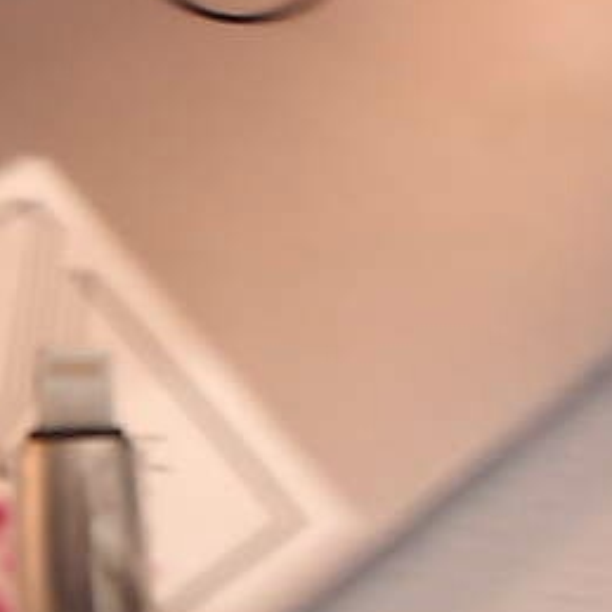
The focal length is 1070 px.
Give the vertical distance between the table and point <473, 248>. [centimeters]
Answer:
2.0 centimetres
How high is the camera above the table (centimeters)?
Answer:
17.5 centimetres
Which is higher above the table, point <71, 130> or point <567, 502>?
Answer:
point <71, 130>
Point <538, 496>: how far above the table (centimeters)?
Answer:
0.0 centimetres
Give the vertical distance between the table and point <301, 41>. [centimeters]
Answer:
2.0 centimetres
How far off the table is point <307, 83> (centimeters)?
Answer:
2.0 centimetres
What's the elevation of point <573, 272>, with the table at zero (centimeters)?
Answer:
2.0 centimetres
